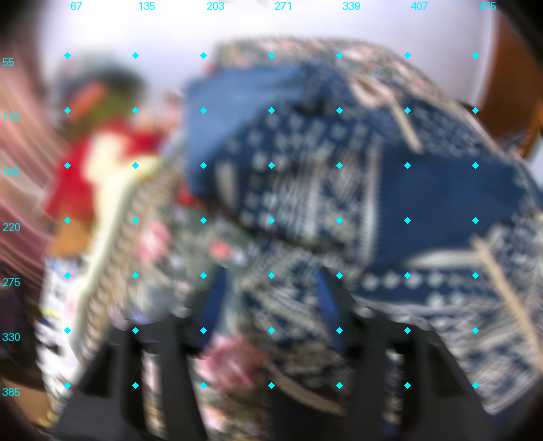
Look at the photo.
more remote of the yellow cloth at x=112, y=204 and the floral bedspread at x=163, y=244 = yellow cloth
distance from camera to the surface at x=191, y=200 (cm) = 26
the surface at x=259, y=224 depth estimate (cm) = 20
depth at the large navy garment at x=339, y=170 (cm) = 20
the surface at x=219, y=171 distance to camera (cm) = 19
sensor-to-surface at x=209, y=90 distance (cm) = 26
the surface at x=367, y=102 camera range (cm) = 25
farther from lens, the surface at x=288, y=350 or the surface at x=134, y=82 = surface at x=134, y=82
